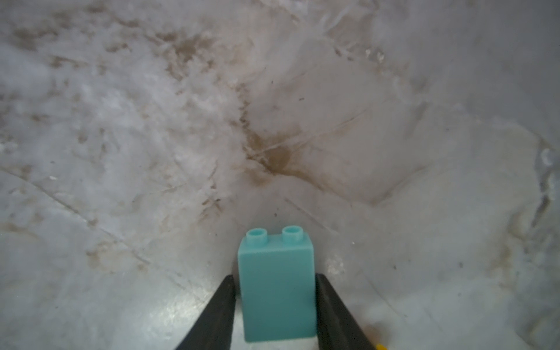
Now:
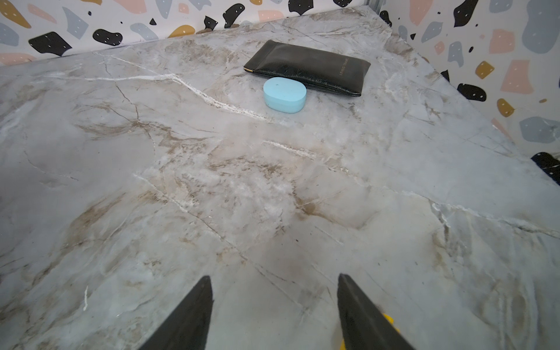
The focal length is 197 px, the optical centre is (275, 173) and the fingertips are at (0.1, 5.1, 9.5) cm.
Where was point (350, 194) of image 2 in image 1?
[374, 123]
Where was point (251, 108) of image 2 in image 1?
out of view
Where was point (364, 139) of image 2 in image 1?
out of view
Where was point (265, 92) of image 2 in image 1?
out of view
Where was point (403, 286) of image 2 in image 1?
[425, 299]
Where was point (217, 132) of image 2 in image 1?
out of view
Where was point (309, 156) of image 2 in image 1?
[289, 8]
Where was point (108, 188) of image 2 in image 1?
out of view
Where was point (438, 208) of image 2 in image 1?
[550, 160]
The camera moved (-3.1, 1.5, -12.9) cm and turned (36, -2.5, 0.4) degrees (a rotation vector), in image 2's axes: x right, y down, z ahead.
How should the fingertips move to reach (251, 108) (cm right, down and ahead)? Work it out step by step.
Same point in image 1: out of view, so can't triangulate
Estimated depth ≈ 28.0 cm
Right of the camera ≈ -3.4 cm
Down from the camera ≈ -8.7 cm
From the fingertips = (right, down, depth) - fingertips = (-3.4, -8.7, 28.0) - (0.1, 5.1, 9.5) = (-3.5, -13.8, 18.5) cm
Is that point where the fingertips would close? no
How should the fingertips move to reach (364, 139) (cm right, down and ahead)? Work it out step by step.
Same point in image 1: out of view, so can't triangulate
Estimated depth ≈ 25.0 cm
Right of the camera ≈ 11.3 cm
Down from the camera ≈ -4.1 cm
From the fingertips = (right, down, depth) - fingertips = (11.3, -4.1, 25.0) - (0.1, 5.1, 9.5) = (11.2, -9.2, 15.5) cm
Is that point where the fingertips would close? no
